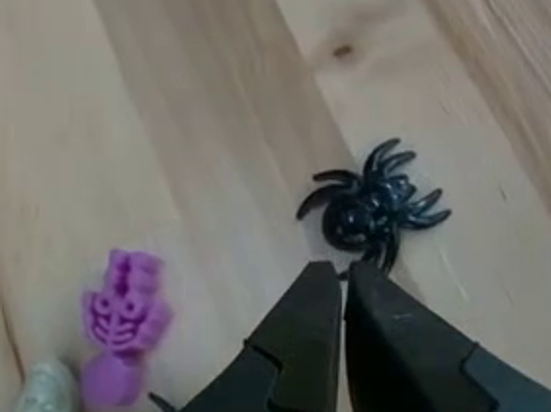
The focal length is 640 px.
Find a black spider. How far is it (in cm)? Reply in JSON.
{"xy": [374, 207], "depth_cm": 14.2}
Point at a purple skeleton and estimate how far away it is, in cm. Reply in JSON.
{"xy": [124, 321], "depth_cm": 14.1}
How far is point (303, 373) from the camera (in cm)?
6.8
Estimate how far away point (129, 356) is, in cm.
14.2
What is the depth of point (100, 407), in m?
0.14
